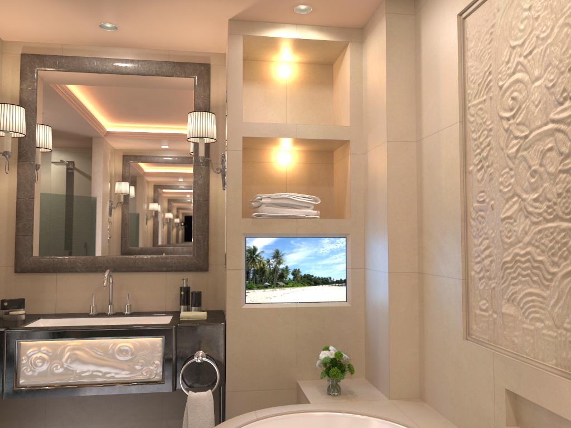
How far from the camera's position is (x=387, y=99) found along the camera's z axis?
95.4 inches

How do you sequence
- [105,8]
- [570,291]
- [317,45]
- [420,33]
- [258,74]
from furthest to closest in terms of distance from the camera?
1. [258,74]
2. [317,45]
3. [105,8]
4. [420,33]
5. [570,291]

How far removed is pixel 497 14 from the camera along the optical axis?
70.9 inches

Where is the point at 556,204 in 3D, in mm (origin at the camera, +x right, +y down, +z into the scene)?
(814, -29, 1487)

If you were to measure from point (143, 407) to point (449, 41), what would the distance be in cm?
252

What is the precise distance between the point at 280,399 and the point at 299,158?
1.42 meters

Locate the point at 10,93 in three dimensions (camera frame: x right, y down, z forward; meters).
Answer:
(-1.66, -0.73, 2.98)

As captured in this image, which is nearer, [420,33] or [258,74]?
[420,33]

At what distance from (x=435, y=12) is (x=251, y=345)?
1871 millimetres

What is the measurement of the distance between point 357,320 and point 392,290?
0.43 m

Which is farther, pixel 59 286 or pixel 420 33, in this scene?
pixel 59 286

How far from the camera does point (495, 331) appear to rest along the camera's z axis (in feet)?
5.88

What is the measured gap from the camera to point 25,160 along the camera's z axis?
2.93m

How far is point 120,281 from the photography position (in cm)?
302

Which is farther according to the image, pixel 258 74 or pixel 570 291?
pixel 258 74

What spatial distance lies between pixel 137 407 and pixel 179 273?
31.5 inches

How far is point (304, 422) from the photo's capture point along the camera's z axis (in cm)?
219

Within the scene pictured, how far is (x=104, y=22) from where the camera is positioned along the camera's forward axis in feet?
8.97

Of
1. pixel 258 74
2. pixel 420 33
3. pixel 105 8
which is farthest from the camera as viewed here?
pixel 258 74

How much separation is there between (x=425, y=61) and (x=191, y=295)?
1789 millimetres

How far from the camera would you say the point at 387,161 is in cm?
241

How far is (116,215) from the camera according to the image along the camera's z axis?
9.90 feet

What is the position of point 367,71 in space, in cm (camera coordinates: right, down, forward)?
(45, -79, 273)
